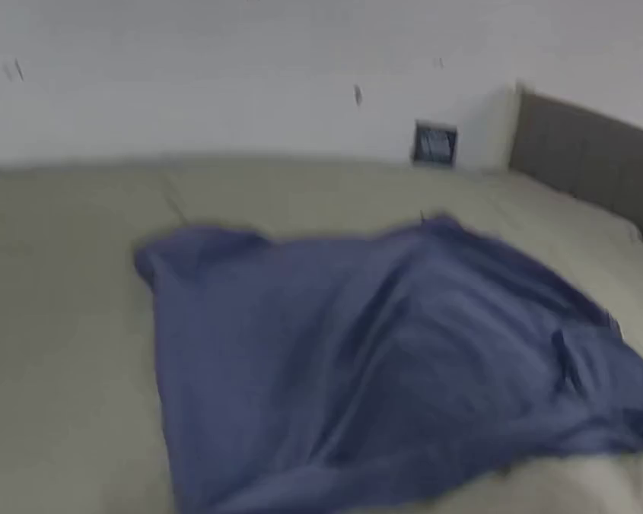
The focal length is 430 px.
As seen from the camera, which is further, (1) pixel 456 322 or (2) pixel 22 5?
(2) pixel 22 5

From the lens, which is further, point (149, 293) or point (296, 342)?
point (149, 293)

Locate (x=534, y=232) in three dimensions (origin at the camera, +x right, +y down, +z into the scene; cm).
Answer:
(41.3, -6.1, 79.0)

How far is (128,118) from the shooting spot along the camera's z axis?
109.3cm

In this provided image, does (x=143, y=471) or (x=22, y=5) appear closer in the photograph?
(x=143, y=471)

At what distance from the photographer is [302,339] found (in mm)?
323

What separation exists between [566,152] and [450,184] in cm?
56.5

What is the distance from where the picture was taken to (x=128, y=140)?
1.120 m

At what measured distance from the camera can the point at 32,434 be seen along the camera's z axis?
0.209 metres

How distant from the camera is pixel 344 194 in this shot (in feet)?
2.477

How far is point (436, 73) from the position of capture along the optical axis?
1364mm

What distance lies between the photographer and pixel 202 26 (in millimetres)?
1068

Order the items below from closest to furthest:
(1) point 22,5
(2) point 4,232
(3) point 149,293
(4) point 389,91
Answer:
(3) point 149,293 < (2) point 4,232 < (1) point 22,5 < (4) point 389,91

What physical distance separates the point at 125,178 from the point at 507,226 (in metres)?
0.692

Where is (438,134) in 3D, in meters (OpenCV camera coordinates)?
(0.414, -0.426, 1.464)

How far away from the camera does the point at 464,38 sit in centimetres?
133.9

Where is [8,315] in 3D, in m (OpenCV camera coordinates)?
(-0.269, 0.042, 0.304)

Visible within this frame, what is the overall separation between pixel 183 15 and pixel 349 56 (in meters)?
0.490

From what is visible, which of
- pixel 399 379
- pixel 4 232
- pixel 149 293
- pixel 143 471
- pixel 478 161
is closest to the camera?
pixel 143 471

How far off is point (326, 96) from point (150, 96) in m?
0.512

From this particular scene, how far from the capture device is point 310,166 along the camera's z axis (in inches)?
35.46

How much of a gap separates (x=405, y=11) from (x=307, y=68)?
37.8 centimetres

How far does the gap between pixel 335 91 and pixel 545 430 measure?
1.186 m
